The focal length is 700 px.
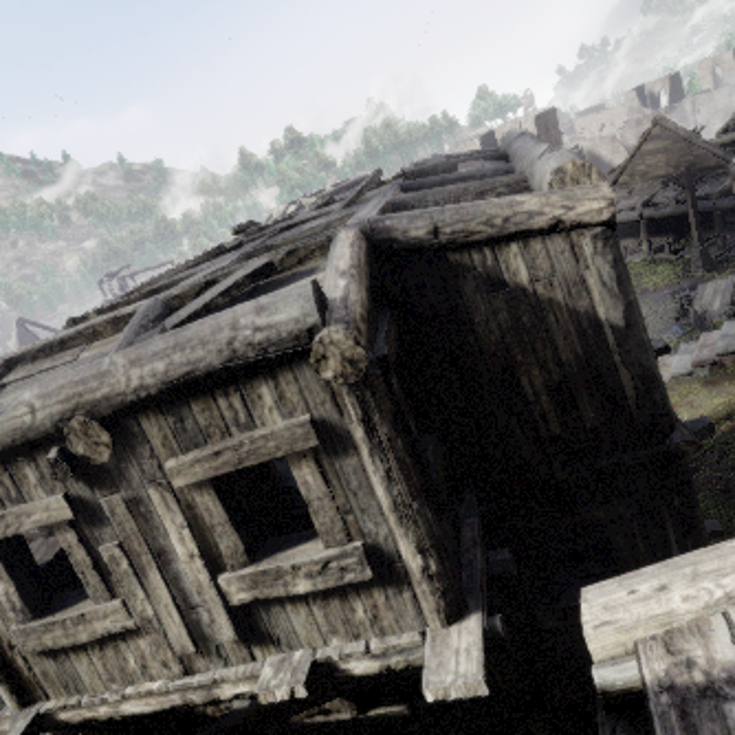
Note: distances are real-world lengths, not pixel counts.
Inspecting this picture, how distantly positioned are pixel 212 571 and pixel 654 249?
126 feet

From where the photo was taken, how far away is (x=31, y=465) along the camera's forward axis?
19.4 feet

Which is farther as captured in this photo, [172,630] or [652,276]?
[652,276]

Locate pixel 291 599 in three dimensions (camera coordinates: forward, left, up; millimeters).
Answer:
(5949, 677, -2051)

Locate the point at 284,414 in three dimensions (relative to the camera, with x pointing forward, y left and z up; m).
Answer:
(5.50, 0.66, -0.39)

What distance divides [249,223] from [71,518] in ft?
30.1

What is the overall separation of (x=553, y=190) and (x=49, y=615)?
6367mm

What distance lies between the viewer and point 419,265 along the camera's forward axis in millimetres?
7427

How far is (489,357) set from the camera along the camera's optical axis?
7521mm

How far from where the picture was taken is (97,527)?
6.01 meters

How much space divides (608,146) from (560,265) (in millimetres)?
85385

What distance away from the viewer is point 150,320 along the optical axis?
723 cm

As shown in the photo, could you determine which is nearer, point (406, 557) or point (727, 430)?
point (406, 557)

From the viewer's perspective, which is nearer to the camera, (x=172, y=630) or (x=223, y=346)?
(x=223, y=346)

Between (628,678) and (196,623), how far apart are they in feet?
13.8

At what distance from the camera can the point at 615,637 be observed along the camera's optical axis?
330 cm

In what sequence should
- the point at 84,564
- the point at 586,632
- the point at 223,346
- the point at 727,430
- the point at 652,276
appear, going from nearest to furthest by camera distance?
the point at 586,632 < the point at 223,346 < the point at 84,564 < the point at 727,430 < the point at 652,276

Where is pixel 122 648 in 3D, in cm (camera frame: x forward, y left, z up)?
(635, 237, -270)

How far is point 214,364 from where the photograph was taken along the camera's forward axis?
17.6 ft

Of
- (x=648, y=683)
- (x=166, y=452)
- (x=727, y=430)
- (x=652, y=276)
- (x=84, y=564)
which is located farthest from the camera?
(x=652, y=276)

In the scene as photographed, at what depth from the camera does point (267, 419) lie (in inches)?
218

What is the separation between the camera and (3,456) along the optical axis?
5.89 meters

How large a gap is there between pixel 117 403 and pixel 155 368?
18.1 inches
